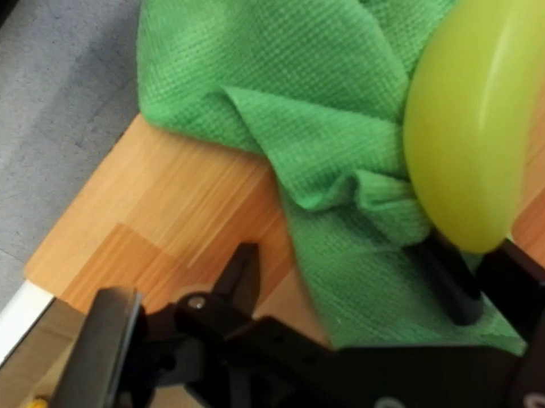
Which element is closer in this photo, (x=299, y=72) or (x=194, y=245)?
(x=299, y=72)

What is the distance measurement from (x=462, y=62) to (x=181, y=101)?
0.278 feet

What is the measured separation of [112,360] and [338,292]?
85 millimetres

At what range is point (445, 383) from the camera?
84 millimetres

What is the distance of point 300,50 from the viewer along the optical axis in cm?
12.4

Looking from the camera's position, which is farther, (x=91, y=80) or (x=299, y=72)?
(x=91, y=80)

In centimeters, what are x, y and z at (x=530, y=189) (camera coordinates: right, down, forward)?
(10.3, -0.6, 16.1)

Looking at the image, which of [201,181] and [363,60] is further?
[201,181]

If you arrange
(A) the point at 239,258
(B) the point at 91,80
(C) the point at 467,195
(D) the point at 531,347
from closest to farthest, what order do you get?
(D) the point at 531,347, (C) the point at 467,195, (A) the point at 239,258, (B) the point at 91,80

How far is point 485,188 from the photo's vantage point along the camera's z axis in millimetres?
114

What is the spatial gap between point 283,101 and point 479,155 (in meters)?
0.06

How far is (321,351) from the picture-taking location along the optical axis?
8.7cm

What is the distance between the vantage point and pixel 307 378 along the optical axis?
7.9 centimetres

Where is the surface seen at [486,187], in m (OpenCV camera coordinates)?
(0.060, -0.005, 0.114)

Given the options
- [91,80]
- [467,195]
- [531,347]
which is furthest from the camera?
[91,80]

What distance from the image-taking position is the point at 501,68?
0.355ft

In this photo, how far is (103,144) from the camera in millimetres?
678

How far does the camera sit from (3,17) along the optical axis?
61.7 centimetres

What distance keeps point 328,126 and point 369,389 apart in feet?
0.27

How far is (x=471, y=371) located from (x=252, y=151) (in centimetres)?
9.2

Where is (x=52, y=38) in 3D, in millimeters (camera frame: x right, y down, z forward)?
(-327, -248, 643)

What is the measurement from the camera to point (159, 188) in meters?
0.15

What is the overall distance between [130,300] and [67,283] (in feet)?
0.18
